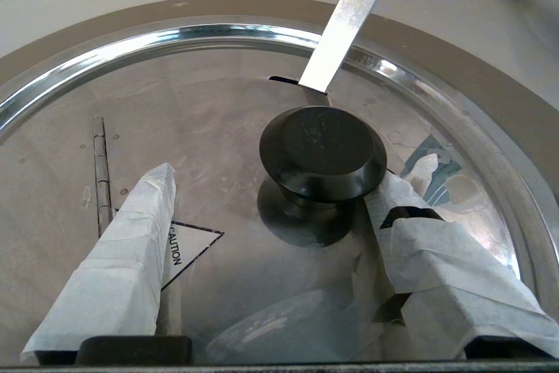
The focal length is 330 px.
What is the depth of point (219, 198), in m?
0.13
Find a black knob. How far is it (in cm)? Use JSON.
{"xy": [323, 152], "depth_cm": 11.0}
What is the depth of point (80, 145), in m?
0.15
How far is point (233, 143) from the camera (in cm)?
14.5
